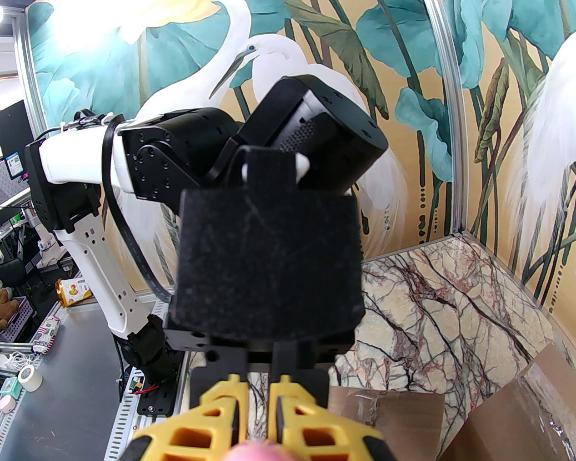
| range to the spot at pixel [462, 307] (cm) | 50.0 |
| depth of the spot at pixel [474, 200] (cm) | 67.7 |
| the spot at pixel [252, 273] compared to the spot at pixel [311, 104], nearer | spot at pixel [252, 273] |
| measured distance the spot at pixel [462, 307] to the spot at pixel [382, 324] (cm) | 16.8 |
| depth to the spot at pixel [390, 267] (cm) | 66.8 |
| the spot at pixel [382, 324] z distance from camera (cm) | 52.5 |
